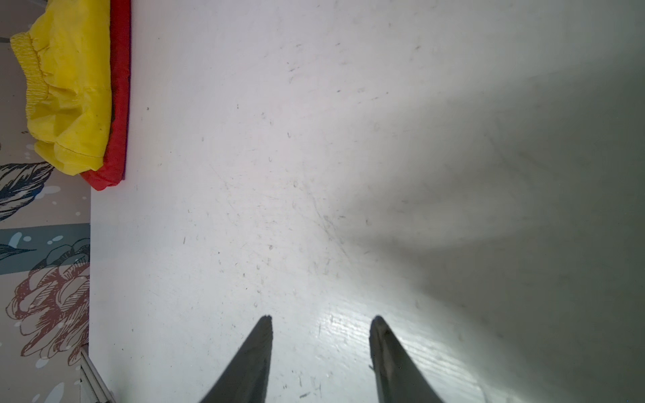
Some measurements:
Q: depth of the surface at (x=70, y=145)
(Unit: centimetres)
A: 31 centimetres
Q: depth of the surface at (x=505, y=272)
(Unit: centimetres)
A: 9 centimetres
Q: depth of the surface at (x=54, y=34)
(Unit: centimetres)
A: 31 centimetres
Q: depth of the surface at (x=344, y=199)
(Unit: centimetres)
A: 14 centimetres
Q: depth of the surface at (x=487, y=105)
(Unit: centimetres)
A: 10 centimetres
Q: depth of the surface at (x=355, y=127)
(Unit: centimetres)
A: 13 centimetres
